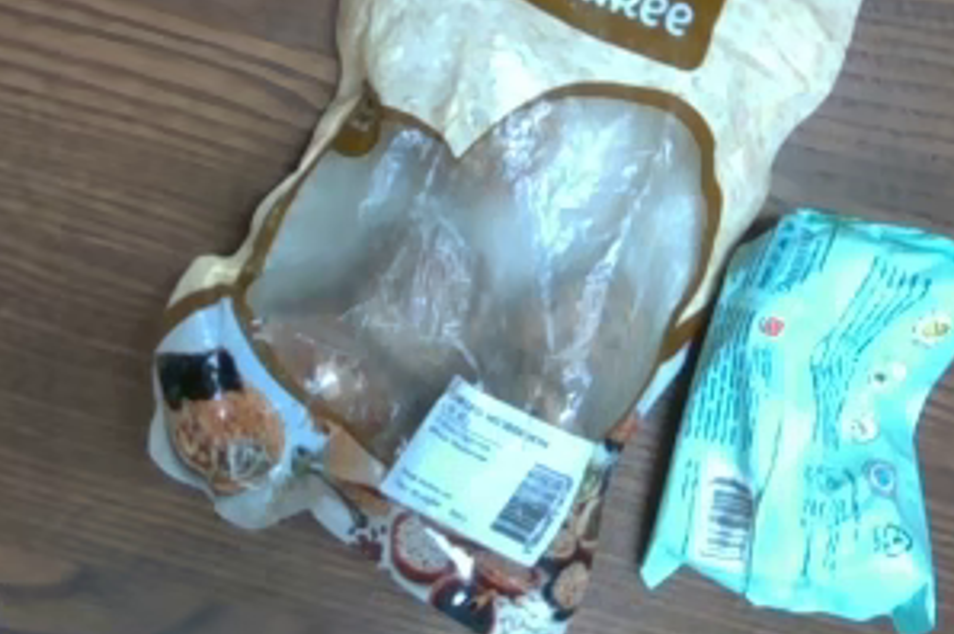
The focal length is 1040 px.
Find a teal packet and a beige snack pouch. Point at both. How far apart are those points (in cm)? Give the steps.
Teal packet: pixel (859, 302), depth ≈ 28.5 cm
Beige snack pouch: pixel (417, 360), depth ≈ 27.4 cm
Difference across the image ≈ 12.2 cm
Depth difference = 28.5 - 27.4 = 1.1 cm
Distance = sqrt(difference across the image^2 + depth difference^2) = sqrt(12.2^2 + 1.1^2) = 12.2 cm
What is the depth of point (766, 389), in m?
0.287
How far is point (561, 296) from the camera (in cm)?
28.3
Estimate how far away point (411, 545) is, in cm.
28.3
